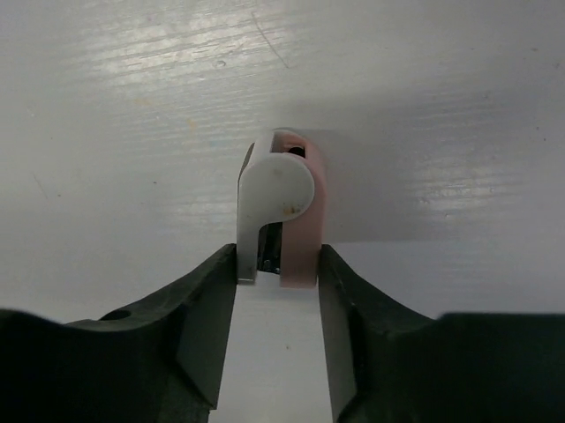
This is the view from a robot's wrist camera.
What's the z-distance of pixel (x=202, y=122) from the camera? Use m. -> 0.138 m.
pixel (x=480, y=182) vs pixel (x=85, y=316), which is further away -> Pixel (x=85, y=316).
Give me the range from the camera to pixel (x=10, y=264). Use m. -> 0.188 m.
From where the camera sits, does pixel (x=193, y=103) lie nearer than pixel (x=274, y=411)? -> Yes.
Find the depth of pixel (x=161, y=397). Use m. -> 0.067 m.
